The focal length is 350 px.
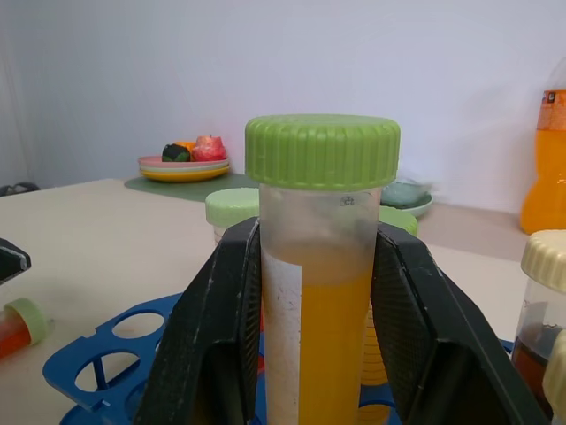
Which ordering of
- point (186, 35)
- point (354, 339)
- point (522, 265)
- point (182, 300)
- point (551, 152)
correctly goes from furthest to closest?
point (186, 35) > point (551, 152) > point (522, 265) > point (354, 339) > point (182, 300)

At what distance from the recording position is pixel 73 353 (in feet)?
0.544

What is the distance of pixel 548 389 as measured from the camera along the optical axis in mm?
115

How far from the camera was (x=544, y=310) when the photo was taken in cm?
11.9

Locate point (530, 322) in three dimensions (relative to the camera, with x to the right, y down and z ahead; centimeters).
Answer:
(9.2, 4.0, 12.6)

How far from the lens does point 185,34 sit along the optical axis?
0.782 meters

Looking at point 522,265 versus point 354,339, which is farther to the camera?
point 522,265

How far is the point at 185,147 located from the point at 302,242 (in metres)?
0.739

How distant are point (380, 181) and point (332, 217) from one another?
0.038ft

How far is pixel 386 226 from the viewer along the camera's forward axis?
87 mm

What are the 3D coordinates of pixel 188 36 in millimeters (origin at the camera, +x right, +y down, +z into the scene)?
(-203, -395, 778)

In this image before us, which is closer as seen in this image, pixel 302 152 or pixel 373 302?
pixel 302 152

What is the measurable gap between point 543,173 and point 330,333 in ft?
1.535

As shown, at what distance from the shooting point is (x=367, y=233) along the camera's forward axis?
0.076 m

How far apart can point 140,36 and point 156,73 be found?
0.099 meters

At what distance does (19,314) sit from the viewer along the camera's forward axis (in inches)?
9.19

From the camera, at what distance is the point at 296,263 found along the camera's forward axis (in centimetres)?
7.5

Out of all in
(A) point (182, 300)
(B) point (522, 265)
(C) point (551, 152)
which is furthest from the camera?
(C) point (551, 152)

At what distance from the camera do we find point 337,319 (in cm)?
8.0

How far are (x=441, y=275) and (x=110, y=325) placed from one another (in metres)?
0.180

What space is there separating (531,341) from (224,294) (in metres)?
0.124

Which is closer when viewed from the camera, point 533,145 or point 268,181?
point 268,181

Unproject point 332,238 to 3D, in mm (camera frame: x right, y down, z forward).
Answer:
(11, 5, 72)
